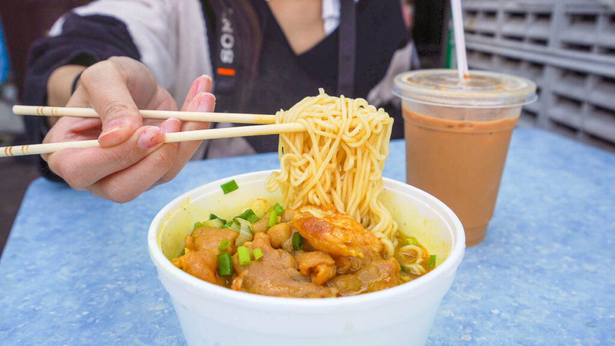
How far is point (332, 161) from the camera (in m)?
0.312
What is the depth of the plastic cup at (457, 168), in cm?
34.9
